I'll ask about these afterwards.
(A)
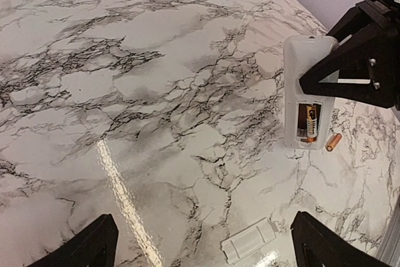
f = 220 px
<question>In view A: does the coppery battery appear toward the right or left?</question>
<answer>right</answer>
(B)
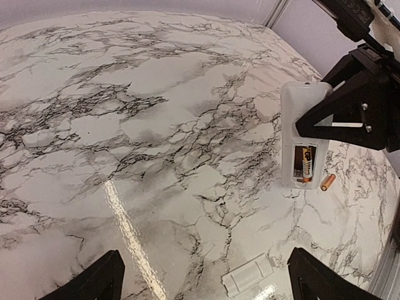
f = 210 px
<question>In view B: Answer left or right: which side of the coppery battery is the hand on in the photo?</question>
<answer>left</answer>
